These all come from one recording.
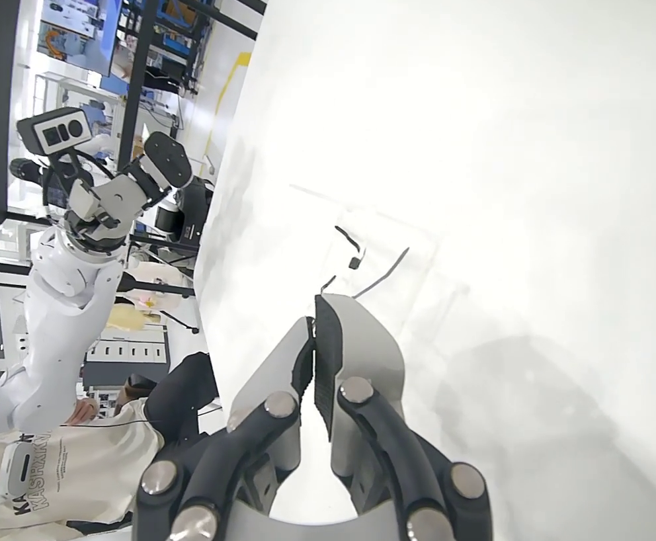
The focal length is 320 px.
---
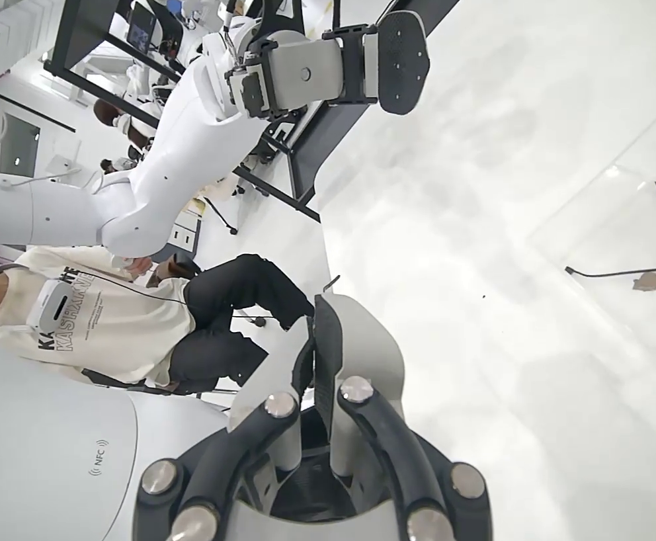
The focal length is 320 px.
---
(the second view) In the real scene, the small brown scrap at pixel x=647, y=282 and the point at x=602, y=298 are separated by 2.4 cm, point to point.
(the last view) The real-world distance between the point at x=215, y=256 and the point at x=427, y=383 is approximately 229.2 cm.
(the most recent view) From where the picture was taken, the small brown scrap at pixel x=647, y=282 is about 17.2 cm away.
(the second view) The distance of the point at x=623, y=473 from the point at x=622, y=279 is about 10.9 cm.
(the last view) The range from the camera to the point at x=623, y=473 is 14.9 cm.
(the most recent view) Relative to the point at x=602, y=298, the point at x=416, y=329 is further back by 9.8 cm.
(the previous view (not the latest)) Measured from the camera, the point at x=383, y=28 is 22.6 cm away.
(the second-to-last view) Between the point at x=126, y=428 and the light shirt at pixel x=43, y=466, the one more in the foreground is the light shirt at pixel x=43, y=466.
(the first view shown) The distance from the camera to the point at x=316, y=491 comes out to 20.7 cm.
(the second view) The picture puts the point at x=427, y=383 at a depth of 25.7 cm.
